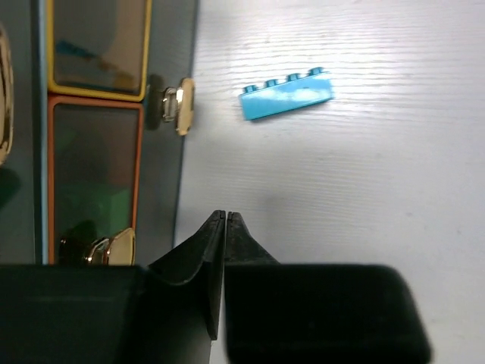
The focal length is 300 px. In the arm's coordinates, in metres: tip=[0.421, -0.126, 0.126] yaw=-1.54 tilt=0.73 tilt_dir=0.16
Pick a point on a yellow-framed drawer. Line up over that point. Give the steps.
Yellow-framed drawer: pixel (98, 45)
Going straight down, the gripper lands at: (247, 183)
Gap right in the picture ≈ -0.049 m
Gap up in the picture ≈ 0.078 m
Picture right, in the arm's axes = (cos(yaw), sin(yaw)) = (cos(-1.54), sin(-1.54)) = (0.031, -1.000)
Picture up, in the arm's axes = (-sin(yaw), cos(yaw)) = (1.000, 0.031)
Move = gap right · picture right + gap up · picture up = -0.049 · (0.031, -1.000) + 0.078 · (1.000, 0.031) = (0.076, 0.051) m
Goal = tip + move = (0.421, -0.126) + (0.076, 0.051) = (0.497, -0.075) m
Distance to move = √(0.076² + 0.051²) = 0.092 m
Lined up to begin with (within 0.02 m)? 0.092 ≥ 0.02, so no
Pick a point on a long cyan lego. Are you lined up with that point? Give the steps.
Long cyan lego: pixel (288, 95)
Going straight down, the gripper lands at: (247, 183)
Gap right in the picture ≈ 0.032 m
Gap up in the picture ≈ 0.070 m
Picture right, in the arm's axes = (cos(yaw), sin(yaw)) = (cos(-1.54), sin(-1.54)) = (0.031, -1.000)
Picture up, in the arm's axes = (-sin(yaw), cos(yaw)) = (1.000, 0.031)
Move = gap right · picture right + gap up · picture up = 0.032 · (0.031, -1.000) + 0.070 · (1.000, 0.031) = (0.071, -0.030) m
Goal = tip + move = (0.421, -0.126) + (0.071, -0.030) = (0.492, -0.156) m
Distance to move = √(0.071² + (-0.030)²) = 0.077 m
Lined up (within 0.02 m)? 0.077 ≥ 0.02, so no
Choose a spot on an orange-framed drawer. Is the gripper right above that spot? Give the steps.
Orange-framed drawer: pixel (95, 174)
Going straight down, the gripper lands at: (247, 183)
Gap right in the picture ≈ -0.057 m
Gap up in the picture ≈ 0.024 m
Picture right, in the arm's axes = (cos(yaw), sin(yaw)) = (cos(-1.54), sin(-1.54)) = (0.031, -1.000)
Picture up, in the arm's axes = (-sin(yaw), cos(yaw)) = (1.000, 0.031)
Move = gap right · picture right + gap up · picture up = -0.057 · (0.031, -1.000) + 0.024 · (1.000, 0.031) = (0.022, 0.058) m
Goal = tip + move = (0.421, -0.126) + (0.022, 0.058) = (0.443, -0.068) m
Distance to move = √(0.022² + 0.058²) = 0.062 m
Lined up (within 0.02 m)? 0.062 ≥ 0.02, so no
